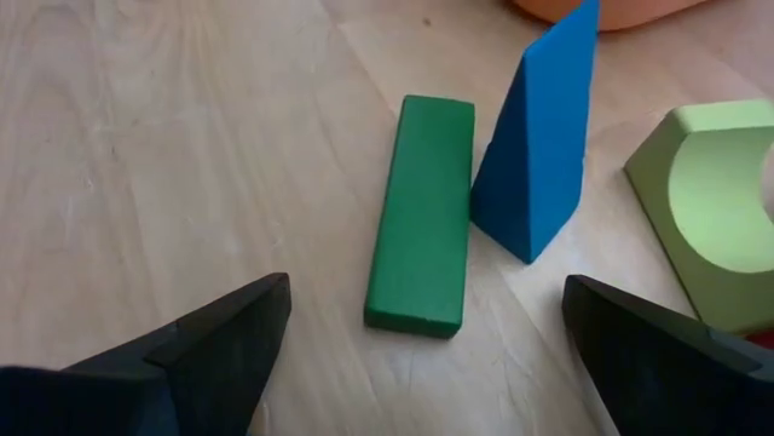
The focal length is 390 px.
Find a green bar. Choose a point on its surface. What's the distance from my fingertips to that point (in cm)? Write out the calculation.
Where the fingertips would meet: pixel (427, 286), depth ≈ 10.9 cm
Green bar: pixel (423, 212), depth ≈ 10.6 cm
Forward = object depth - fingertip depth = 10.6 - 10.9 = -0.3 cm
Right of the fingertips ≈ -0.1 cm
Down from the fingertips ≈ -2.0 cm
Distance = √(forward² + right² + down²) = √((-0.3)² + (-0.1)² + (-2.0)²) = 2.0 cm
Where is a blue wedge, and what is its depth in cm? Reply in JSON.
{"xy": [539, 145], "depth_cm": 9.2}
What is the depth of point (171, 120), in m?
0.14
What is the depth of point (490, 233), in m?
0.12
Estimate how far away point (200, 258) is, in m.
0.11
